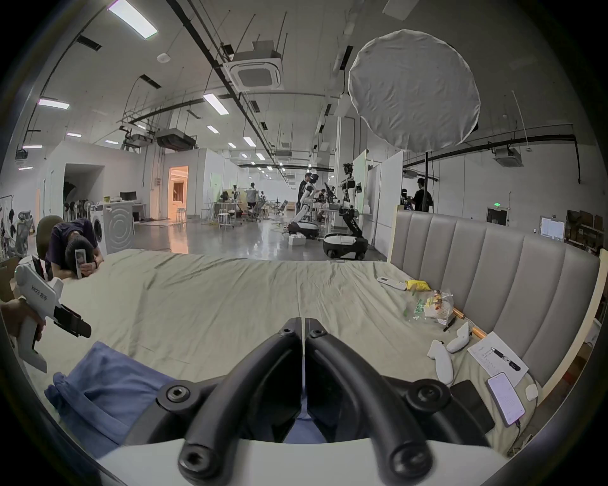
Estimate the camera's range to the spot at pixel (362, 176). Answer in meters. Return JSON. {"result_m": 3.75}
What depth does the camera see the spot at pixel (255, 234) at? Answer in meters. Return JSON. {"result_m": 4.45}
distance camera the spot at pixel (208, 358)
Answer in meters. Return JSON. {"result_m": 0.31}
Report the depth value at the spot at pixel (174, 115). Answer in meters. Return JSON. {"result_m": 4.52}
